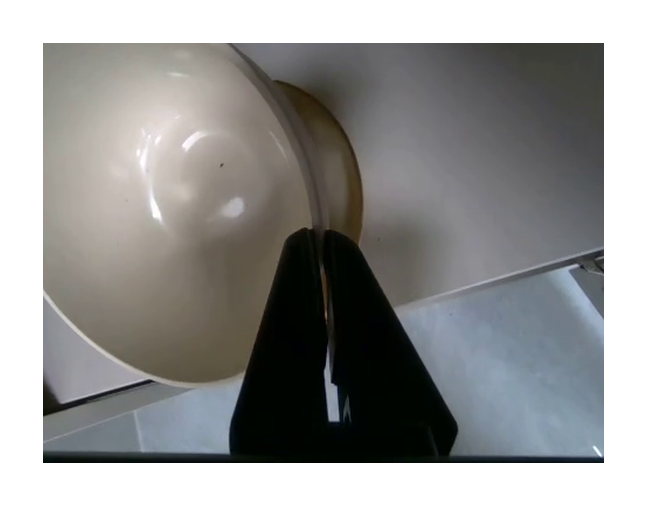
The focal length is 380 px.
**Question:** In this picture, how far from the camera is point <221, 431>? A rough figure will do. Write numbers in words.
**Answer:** seventy-three centimetres

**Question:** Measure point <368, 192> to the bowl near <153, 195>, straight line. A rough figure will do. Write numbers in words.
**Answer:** twelve centimetres

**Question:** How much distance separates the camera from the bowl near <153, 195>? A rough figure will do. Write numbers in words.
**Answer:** twenty-one centimetres

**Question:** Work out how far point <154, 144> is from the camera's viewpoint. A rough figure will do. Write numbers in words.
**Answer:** twenty centimetres

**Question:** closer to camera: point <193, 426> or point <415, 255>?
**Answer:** point <415, 255>

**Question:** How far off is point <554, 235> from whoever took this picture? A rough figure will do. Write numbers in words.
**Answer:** eighteen centimetres

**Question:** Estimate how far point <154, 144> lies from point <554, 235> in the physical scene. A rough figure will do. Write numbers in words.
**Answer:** twenty centimetres

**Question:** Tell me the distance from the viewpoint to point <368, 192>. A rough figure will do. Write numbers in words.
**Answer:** twenty-two centimetres

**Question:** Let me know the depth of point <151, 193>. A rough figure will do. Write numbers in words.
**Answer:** twenty-one centimetres

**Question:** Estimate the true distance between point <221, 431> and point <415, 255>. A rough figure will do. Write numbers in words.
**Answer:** sixty-seven centimetres

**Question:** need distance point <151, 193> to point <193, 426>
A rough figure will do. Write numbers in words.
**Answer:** sixty-seven centimetres

